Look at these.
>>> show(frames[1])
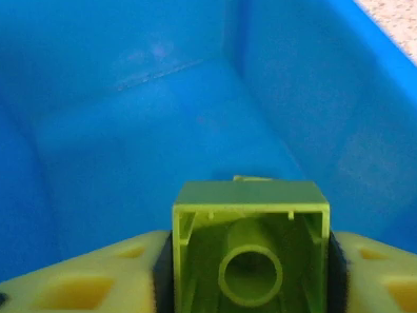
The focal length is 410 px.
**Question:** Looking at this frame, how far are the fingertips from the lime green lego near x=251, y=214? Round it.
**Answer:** 1cm

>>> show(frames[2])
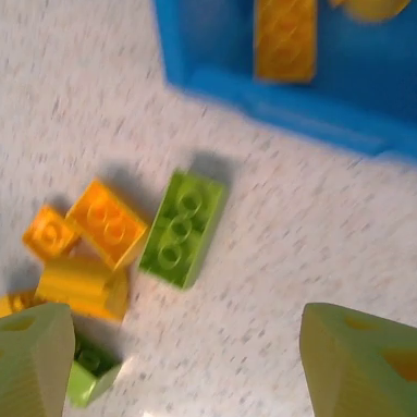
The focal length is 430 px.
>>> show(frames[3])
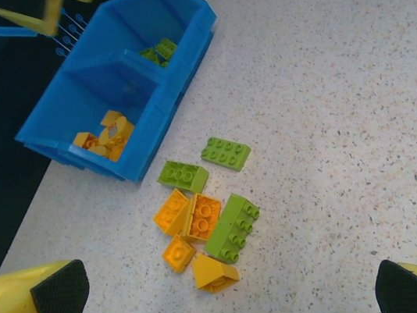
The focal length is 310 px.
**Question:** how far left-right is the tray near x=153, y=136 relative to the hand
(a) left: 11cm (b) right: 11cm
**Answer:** (a) left: 11cm

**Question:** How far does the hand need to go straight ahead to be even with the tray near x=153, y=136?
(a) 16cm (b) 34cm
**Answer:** (b) 34cm

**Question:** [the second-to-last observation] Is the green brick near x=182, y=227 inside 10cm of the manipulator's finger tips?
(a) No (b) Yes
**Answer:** (a) No

